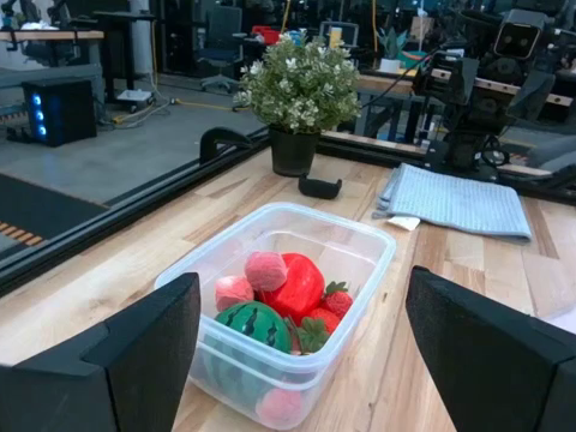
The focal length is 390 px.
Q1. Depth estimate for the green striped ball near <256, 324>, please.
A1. Estimated at 250 millimetres.

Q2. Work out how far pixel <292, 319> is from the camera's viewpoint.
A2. I'd say 282 millimetres.

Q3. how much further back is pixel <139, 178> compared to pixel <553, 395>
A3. About 2669 millimetres further away.

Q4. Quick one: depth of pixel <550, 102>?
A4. Roughly 514 millimetres from the viewpoint.

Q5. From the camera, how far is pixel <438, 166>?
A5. Close to 706 millimetres.

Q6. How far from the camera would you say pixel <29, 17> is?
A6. I'd estimate 3098 millimetres.

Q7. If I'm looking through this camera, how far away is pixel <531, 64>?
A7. 520 millimetres from the camera.

